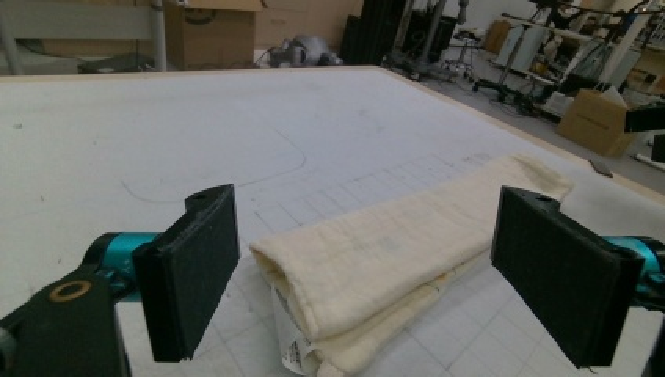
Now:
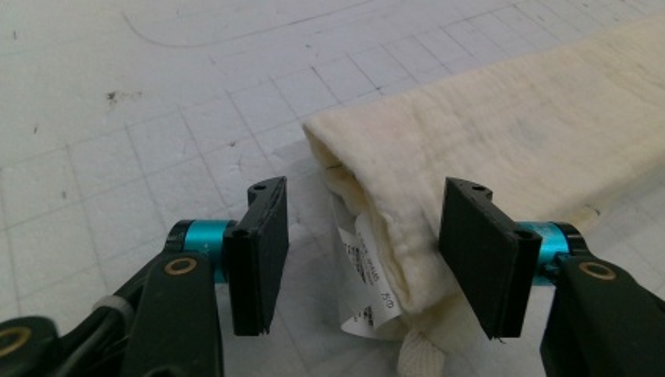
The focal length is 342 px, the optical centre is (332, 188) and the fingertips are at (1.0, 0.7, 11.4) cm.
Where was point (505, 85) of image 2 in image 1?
[376, 218]
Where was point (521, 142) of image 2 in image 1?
[385, 249]
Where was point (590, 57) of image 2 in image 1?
[426, 200]
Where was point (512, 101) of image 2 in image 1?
[380, 226]
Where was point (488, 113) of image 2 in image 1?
[365, 233]
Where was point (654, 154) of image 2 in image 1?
[460, 252]
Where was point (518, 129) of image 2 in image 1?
[383, 242]
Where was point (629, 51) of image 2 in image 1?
[449, 196]
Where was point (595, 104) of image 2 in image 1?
[428, 227]
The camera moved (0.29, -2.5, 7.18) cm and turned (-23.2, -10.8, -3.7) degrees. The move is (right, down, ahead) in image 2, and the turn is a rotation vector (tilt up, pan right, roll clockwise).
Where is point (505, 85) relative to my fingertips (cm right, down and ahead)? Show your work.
Match in image 1: (376, 218)
Lens distortion: small
Without the rotation = (376, 218) rotated by (23.2, 10.8, 3.7) degrees = (451, 79)
Disparity in x = 451 - 505 = -54 px
Pixels from centre = 451 - 332 = 119 px
Depth = (focal length * move right - pixels from centre * move ahead) / disparity = (342 * 0.29 - 119 * 7.18) / (-54) = (99.18 - 854.42) / (-54) = -755.24 / (-54) = 14.0 cm
Right of the camera = (x - centre x) * depth / focal length = (505 - 332) * 14.0 / 342 = 7.1 cm
Down from the camera = (y - centre y) * depth / focal length = (85 - 188) * 14.0 / 342 = -4.2 cm
Offset = (right, down, depth) - fingertips = (7.1, -4.2, 14.0) - (1.0, 0.7, 11.4) = (6.1, -4.9, 2.6) cm
Would closing now pinch that exact spot? no
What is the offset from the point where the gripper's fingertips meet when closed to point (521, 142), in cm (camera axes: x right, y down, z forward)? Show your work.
Match in image 1: (385, 249)
Lens distortion: small
Without the rotation = (385, 249) rotated by (23.2, 10.8, 3.7) degrees = (456, 113)
Disparity in x = 456 - 521 = -65 px
Pixels from centre = 456 - 332 = 124 px
Depth = (focal length * move right - pixels from centre * move ahead) / disparity = (342 * 0.29 - 124 * 7.18) / (-65) = (99.18 - 890.32) / (-65) = -791.14 / (-65) = 12.2 cm
Right of the camera = (x - centre x) * depth / focal length = (521 - 332) * 12.2 / 342 = 6.7 cm
Down from the camera = (y - centre y) * depth / focal length = (142 - 188) * 12.2 / 342 = -1.6 cm
Offset = (right, down, depth) - fingertips = (6.7, -1.6, 12.2) - (1.0, 0.7, 11.4) = (5.7, -2.3, 0.8) cm
Would closing now pinch that exact spot? no
